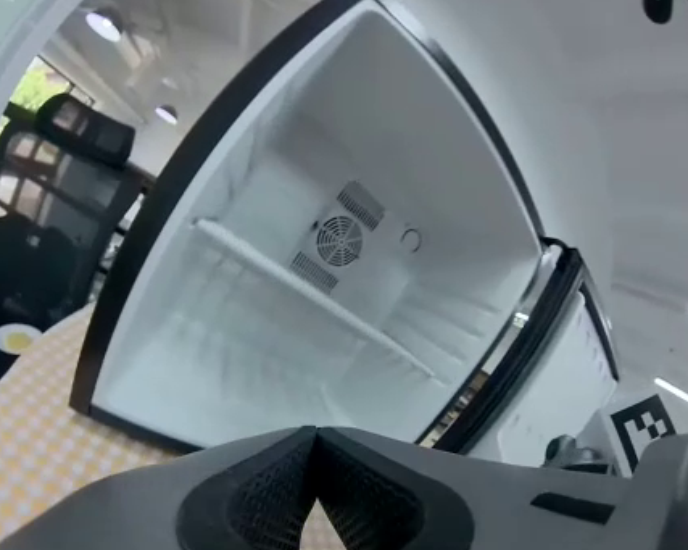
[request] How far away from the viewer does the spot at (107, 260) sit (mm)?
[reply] Looks like 665 mm.
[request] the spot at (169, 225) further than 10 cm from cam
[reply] Yes
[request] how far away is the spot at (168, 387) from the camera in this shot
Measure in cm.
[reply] About 19.8 cm from the camera.
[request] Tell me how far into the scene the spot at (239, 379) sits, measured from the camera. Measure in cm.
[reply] I'd say 30.3 cm.
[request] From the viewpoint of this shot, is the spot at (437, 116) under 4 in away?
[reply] No
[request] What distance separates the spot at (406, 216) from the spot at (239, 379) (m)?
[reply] It comes to 0.397 m.
